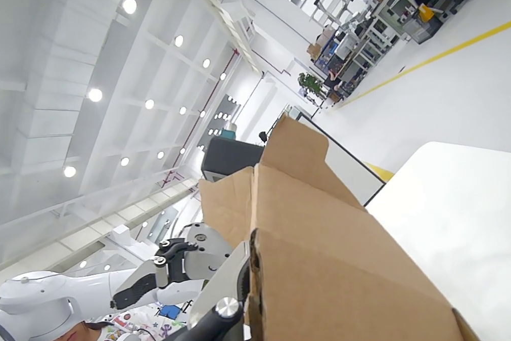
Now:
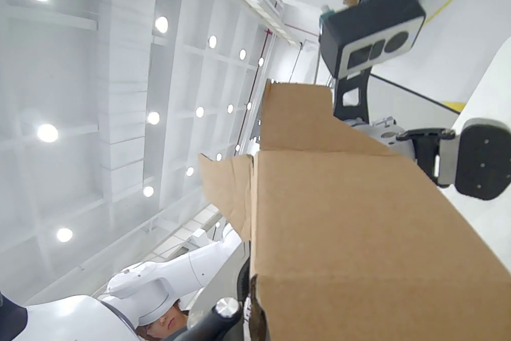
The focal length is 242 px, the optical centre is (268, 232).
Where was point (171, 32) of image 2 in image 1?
[137, 17]
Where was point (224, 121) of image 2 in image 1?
[173, 121]
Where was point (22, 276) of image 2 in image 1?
out of view
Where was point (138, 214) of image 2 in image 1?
[50, 195]
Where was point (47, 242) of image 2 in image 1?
out of view
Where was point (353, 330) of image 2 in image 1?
moved
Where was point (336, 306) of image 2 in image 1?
moved
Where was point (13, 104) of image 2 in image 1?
out of view
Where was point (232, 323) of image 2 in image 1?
on the gripper
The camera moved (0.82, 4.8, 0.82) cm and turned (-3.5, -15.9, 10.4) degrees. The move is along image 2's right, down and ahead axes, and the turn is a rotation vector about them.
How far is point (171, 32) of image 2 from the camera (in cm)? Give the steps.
Match in image 1: (137, 17)
Lens distortion: too large to triangulate
Depth ~ 376.8 cm
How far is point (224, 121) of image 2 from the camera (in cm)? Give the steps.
Match in image 1: (173, 121)
Lens distortion: small
Without the rotation = (173, 121) rotated by (3.5, 15.9, -10.4) degrees = (224, 124)
Shift in y = 124 - 121 = 3 px, too small to triangulate
Depth ~ 589.4 cm
